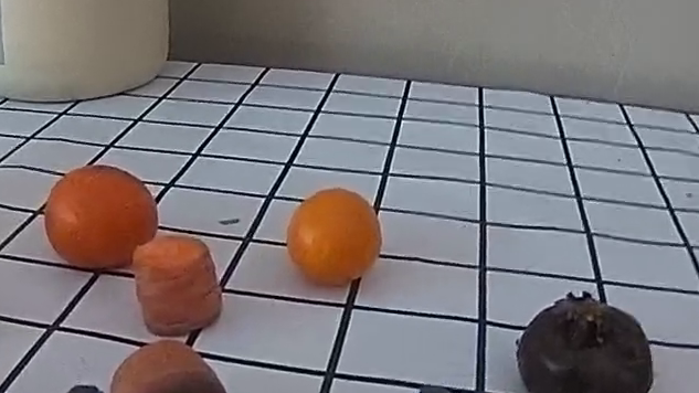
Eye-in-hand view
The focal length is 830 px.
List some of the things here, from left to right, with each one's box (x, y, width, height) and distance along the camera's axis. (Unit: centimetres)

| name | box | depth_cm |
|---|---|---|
| orange fruit | [44, 164, 114, 105] | 29.8 |
| carrot piece | [131, 234, 91, 103] | 26.8 |
| orange fruit | [287, 188, 95, 98] | 29.1 |

